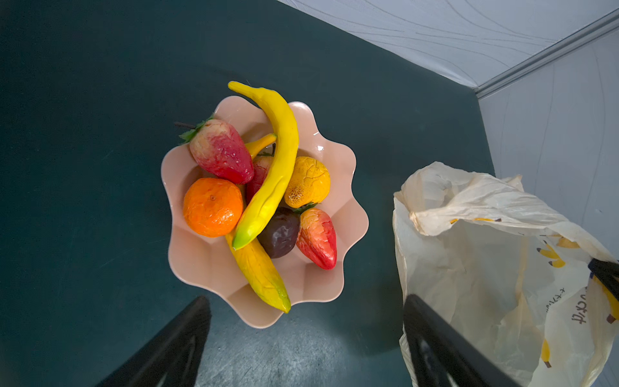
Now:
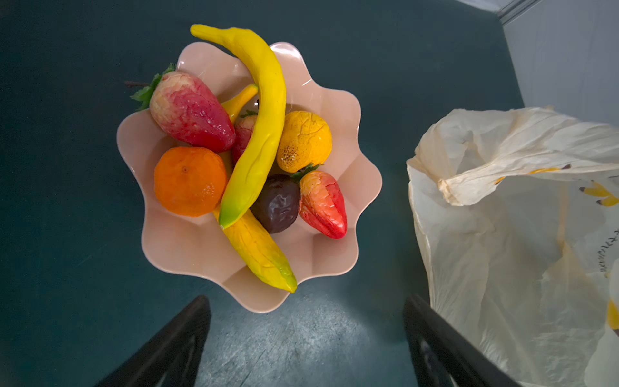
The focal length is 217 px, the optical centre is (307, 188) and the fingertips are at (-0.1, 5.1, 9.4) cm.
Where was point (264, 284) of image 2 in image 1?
[263, 303]
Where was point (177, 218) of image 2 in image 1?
[196, 237]
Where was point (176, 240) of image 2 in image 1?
[192, 256]
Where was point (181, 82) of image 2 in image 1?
[220, 129]
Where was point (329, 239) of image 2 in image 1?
[319, 269]
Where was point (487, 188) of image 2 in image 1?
[445, 225]
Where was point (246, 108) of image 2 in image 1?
[263, 150]
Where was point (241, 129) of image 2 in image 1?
[258, 167]
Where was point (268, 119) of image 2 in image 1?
[282, 163]
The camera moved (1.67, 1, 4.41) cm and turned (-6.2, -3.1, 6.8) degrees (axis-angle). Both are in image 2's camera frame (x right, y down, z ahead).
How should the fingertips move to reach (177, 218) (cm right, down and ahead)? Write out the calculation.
In image 1: (196, 237)
Lens distortion: small
Corrected for the turn = (196, 237) rotated by (6.2, 3.1, -6.8) degrees = (217, 223)
Shift in x = 217 - 177 = 40 px
Pixels from centre = 217 - 307 = -90 px
Depth = (focal length * move right - pixels from centre * move ahead) / shift = (217 * 1.67 - (-90) * 4.41) / 40 = (362.39 - (-396.9)) / 40 = 759.29 / 40 = 19.0 cm
Right of the camera = (x - centre x) * depth / focal length = (177 - 307) * 19.0 / 217 = -11.4 cm
Down from the camera = (y - centre y) * depth / focal length = (218 - 188) * 19.0 / 217 = 2.6 cm
From the fingertips = (right, down, depth) - fingertips = (-11.4, 2.6, 19.0) - (-0.1, 5.1, 9.4) = (-11.3, -2.5, 9.6) cm
Is that point where the fingertips would close? no
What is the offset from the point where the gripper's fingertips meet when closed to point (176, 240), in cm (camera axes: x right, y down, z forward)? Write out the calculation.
In image 1: (192, 256)
Lens distortion: small
Corrected for the turn = (192, 256) rotated by (6.2, 3.1, -6.8) degrees = (217, 241)
Shift in x = 217 - 176 = 41 px
Pixels from centre = 217 - 307 = -90 px
Depth = (focal length * move right - pixels from centre * move ahead) / shift = (217 * 1.67 - (-90) * 4.41) / 41 = (362.39 - (-396.9)) / 41 = 759.29 / 41 = 18.5 cm
Right of the camera: about -11.2 cm
Down from the camera: about 4.2 cm
From the fingertips = (right, down, depth) - fingertips = (-11.2, 4.2, 18.5) - (-0.1, 5.1, 9.4) = (-11.1, -0.9, 9.1) cm
Is that point where the fingertips would close? no
